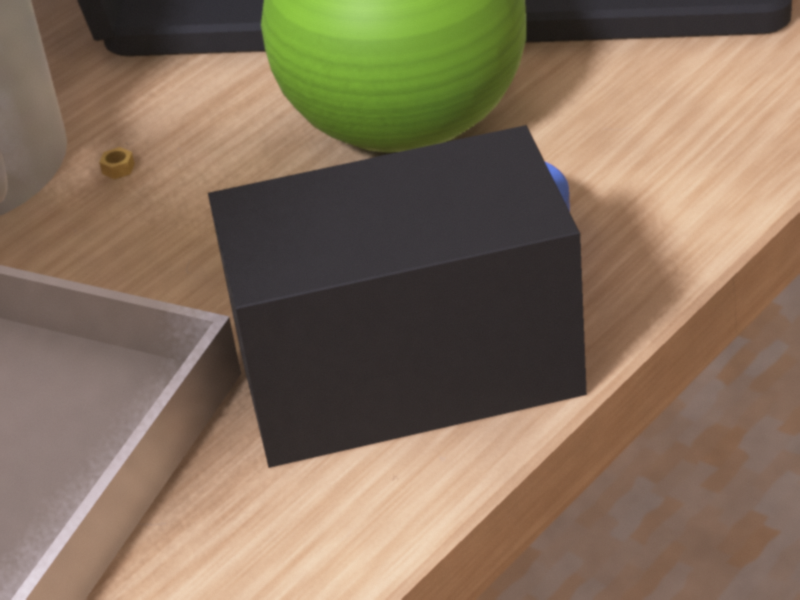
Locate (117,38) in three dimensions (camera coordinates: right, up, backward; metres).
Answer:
(-0.099, 0.091, -0.640)

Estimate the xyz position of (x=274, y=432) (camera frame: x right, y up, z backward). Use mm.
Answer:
(-33, -35, -478)

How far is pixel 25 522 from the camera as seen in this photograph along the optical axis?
47.6cm

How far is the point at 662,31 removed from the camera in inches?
24.37

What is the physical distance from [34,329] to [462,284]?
0.143m

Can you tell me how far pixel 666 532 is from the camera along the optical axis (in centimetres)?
154.5

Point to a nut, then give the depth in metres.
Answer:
[117, 163], 0.589 metres

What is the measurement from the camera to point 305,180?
0.486 m

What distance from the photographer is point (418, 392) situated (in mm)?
481

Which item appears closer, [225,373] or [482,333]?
[482,333]

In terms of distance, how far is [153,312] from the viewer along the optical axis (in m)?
0.509

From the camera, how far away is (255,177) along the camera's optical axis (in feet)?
1.919

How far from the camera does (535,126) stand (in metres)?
0.591

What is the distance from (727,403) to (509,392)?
1196 mm

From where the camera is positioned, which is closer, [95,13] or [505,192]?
[505,192]

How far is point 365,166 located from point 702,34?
0.180 m

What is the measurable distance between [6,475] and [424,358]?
0.117 meters
